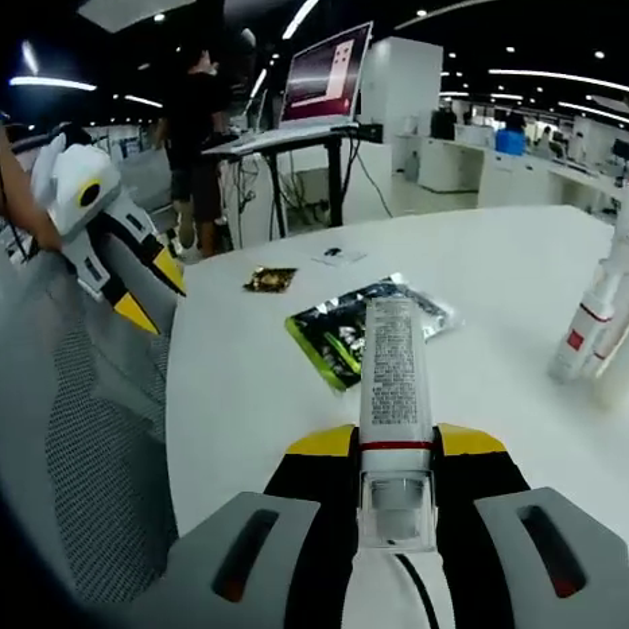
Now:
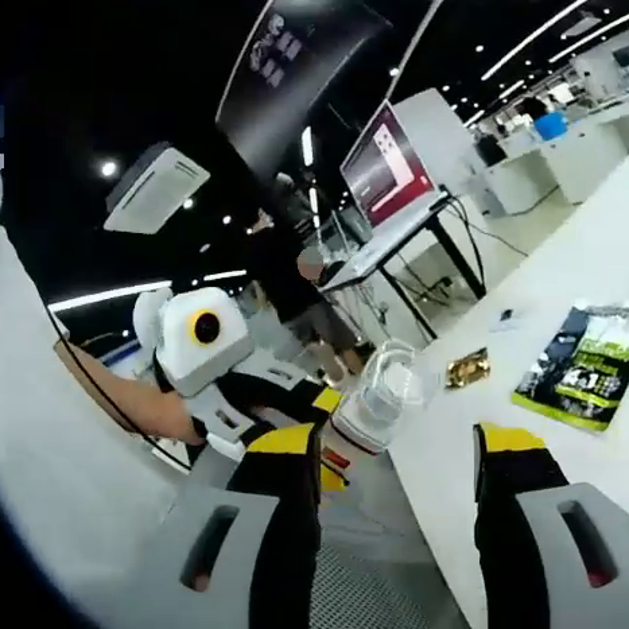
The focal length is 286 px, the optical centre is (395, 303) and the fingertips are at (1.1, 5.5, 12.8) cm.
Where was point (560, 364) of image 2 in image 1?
[343, 315]
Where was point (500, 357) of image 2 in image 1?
[302, 283]
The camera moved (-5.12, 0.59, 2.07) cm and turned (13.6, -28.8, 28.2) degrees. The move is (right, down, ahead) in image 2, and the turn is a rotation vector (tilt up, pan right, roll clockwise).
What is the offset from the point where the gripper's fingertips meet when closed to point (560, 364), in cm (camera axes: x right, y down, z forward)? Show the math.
Match in image 1: (343, 315)
Lens distortion: too large to triangulate
Depth by eye ≈ 24.7 cm
Right of the camera ≈ 16.6 cm
Down from the camera ≈ 6.1 cm
From the fingertips = (right, down, depth) − fingertips = (16.6, 6.1, 24.7) − (1.1, 5.5, 12.8) = (15.5, 0.6, 11.9) cm
Between the fingers? no
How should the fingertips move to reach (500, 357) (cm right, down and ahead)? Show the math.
Match in image 1: (302, 283)
Lens distortion: too large to triangulate
Depth by eye ≈ 33.1 cm
Right of the camera ≈ 12.9 cm
Down from the camera ≈ 6.7 cm
From the fingertips = (right, down, depth) − fingertips = (12.9, 6.7, 33.1) − (1.1, 5.5, 12.8) = (11.8, 1.2, 20.3) cm
Between the fingers? no
